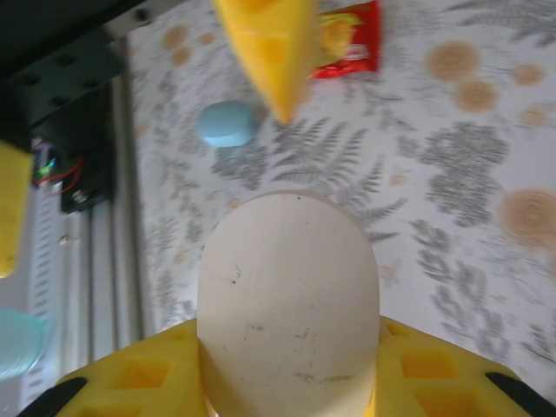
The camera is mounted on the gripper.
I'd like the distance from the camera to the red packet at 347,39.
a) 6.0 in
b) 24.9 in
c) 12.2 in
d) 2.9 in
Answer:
c) 12.2 in
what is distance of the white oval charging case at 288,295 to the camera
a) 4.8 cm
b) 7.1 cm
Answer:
b) 7.1 cm
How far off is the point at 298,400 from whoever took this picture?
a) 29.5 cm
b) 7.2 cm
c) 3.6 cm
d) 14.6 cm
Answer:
b) 7.2 cm
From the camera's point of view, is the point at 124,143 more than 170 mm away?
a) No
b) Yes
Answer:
b) Yes
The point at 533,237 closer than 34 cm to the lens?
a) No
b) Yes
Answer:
b) Yes
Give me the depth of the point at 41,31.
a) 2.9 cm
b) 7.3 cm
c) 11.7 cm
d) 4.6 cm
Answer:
c) 11.7 cm
